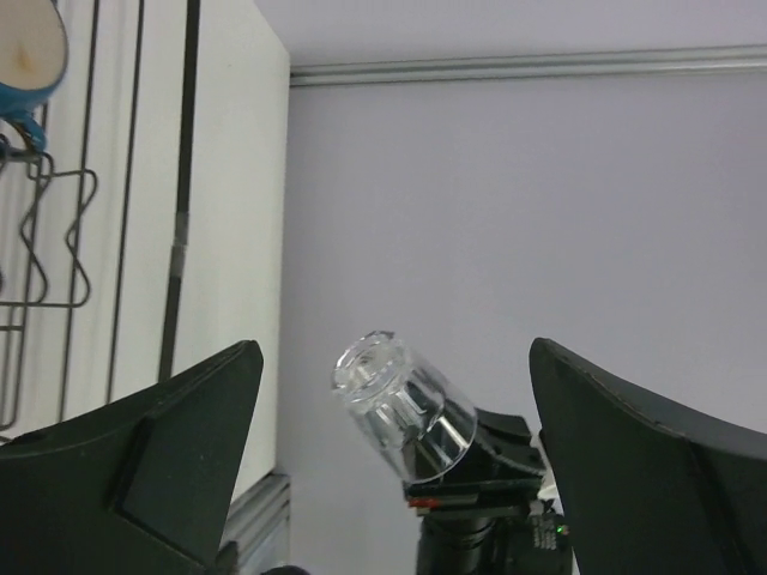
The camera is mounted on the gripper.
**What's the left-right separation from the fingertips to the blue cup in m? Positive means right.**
-0.178

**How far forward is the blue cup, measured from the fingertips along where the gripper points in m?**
0.159

